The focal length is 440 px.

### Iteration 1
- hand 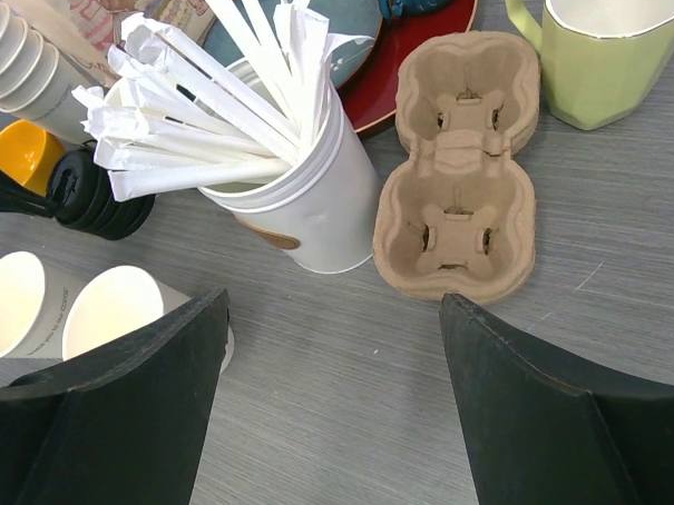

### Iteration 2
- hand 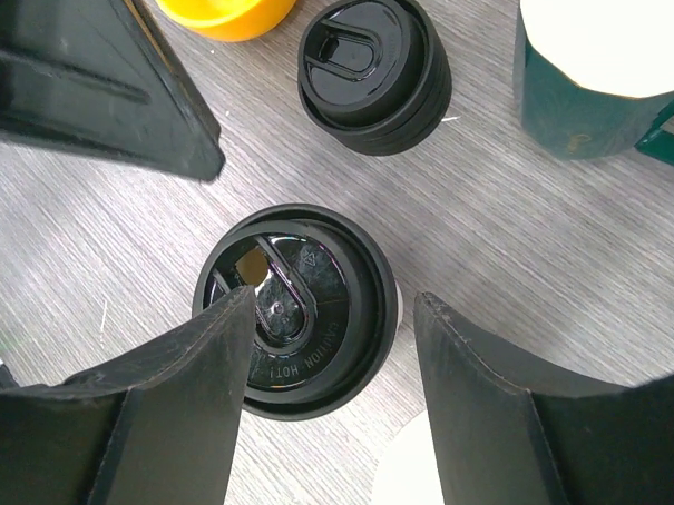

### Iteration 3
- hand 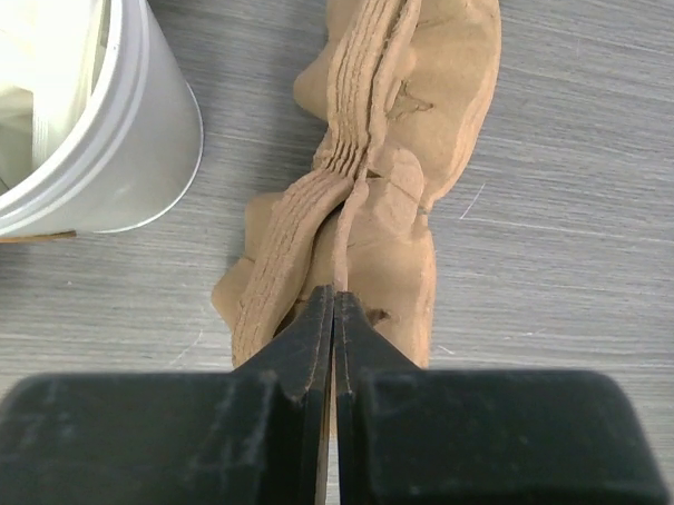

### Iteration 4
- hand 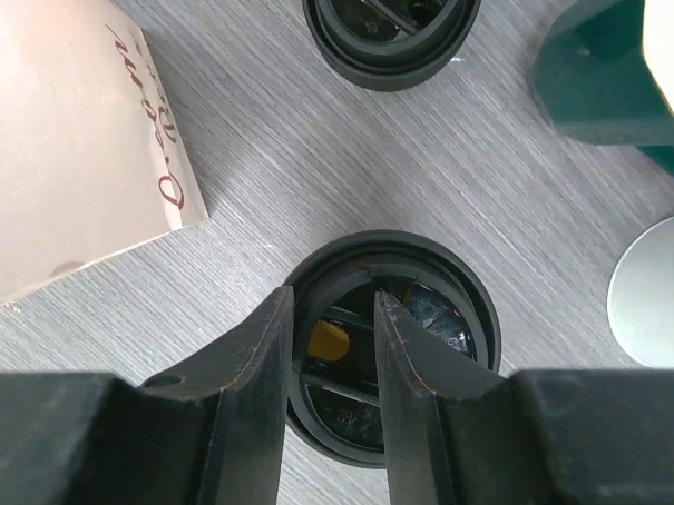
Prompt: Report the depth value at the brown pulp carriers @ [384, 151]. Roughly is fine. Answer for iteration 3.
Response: Approx. 0.18 m

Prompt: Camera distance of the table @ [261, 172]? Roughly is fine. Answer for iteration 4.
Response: Approx. 0.26 m

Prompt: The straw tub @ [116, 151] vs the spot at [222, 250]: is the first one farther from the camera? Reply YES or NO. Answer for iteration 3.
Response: NO

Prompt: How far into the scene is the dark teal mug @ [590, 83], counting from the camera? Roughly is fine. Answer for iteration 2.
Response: Approx. 0.15 m

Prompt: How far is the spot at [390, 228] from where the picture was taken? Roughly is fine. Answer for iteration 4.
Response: Approx. 0.26 m

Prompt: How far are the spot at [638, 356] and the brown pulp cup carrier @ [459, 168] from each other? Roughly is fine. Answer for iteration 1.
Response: Approx. 0.17 m

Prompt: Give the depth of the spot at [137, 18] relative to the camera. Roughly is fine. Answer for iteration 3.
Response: Approx. 0.10 m

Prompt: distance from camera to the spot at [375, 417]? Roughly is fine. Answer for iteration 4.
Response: Approx. 0.16 m

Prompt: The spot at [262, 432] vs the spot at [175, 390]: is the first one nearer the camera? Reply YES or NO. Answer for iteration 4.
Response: NO

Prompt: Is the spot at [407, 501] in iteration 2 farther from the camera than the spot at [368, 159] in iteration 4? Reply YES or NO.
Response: NO

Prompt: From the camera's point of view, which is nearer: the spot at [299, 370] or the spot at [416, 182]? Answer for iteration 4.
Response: The spot at [299, 370]

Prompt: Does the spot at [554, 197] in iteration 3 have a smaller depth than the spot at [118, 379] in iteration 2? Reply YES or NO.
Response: NO

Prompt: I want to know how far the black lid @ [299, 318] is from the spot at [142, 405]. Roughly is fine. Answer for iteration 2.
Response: Approx. 0.10 m

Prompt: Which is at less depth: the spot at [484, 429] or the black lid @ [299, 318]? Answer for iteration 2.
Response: The spot at [484, 429]

